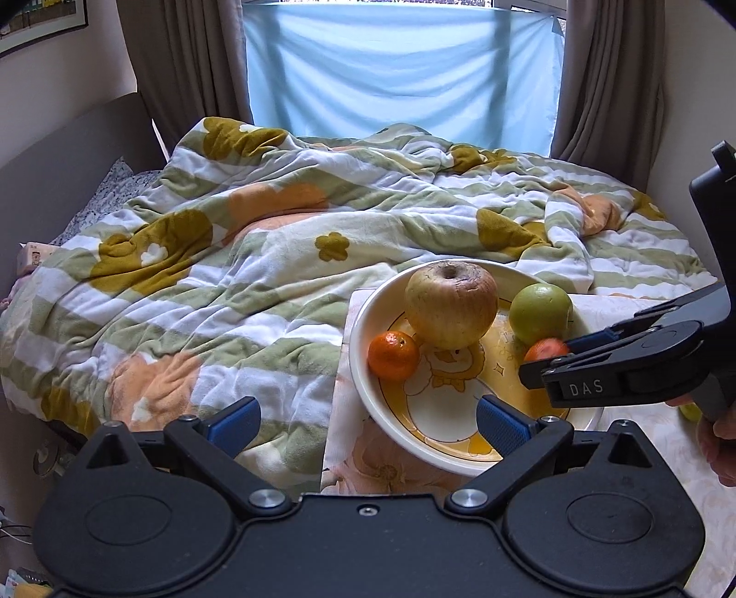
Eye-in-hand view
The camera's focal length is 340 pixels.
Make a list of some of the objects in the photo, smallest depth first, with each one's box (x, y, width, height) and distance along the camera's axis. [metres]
- large apple: [404, 260, 94, 90], 0.225 m
- yellow plate: [349, 259, 254, 217], 0.228 m
- green fruit: [509, 283, 63, 63], 0.235 m
- striped floral blanket: [0, 118, 714, 374], 0.632 m
- patterned pillow: [50, 157, 110, 89], 0.844 m
- light blue cloth: [243, 2, 321, 153], 1.059 m

